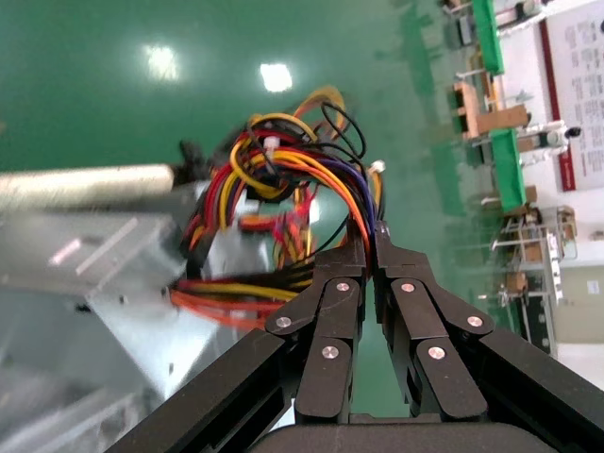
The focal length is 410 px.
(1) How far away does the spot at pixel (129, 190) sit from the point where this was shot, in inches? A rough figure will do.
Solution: 15 inches
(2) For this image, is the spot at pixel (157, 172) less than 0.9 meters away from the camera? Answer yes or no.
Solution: yes
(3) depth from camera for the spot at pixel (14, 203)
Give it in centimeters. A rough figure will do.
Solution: 32 centimeters
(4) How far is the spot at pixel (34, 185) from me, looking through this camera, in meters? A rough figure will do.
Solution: 0.33 meters
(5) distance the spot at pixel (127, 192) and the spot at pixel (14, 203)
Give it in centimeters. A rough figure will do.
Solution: 9 centimeters
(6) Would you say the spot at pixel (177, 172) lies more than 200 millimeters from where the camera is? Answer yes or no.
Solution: yes
